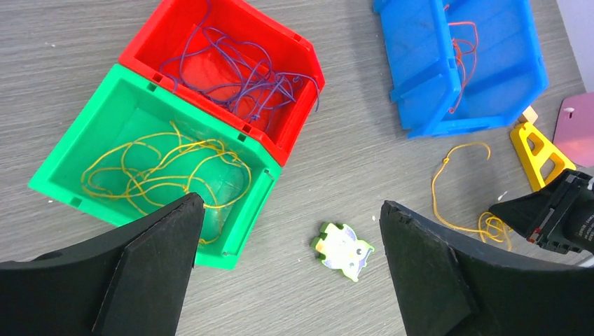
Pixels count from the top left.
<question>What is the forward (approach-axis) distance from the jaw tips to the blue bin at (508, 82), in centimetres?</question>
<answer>Roughly 26.6 cm ahead of the tips.</answer>
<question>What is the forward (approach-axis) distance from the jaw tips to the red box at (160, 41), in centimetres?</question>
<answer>Roughly 19.8 cm ahead of the tips.</answer>
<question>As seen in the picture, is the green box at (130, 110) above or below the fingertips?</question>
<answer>The green box at (130, 110) appears above the fingertips in the picture.</answer>
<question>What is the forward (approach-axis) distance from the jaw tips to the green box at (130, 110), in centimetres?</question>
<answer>Roughly 16.7 cm ahead of the tips.</answer>
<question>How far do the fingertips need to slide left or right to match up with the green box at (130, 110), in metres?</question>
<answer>Just about 0.170 m to the left.</answer>
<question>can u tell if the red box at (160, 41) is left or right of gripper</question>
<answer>I'd say left.</answer>
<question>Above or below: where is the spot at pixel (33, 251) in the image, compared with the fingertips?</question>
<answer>In the image, the spot at pixel (33, 251) is below the fingertips.</answer>
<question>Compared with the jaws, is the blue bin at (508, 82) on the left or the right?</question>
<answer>The answer is right.</answer>
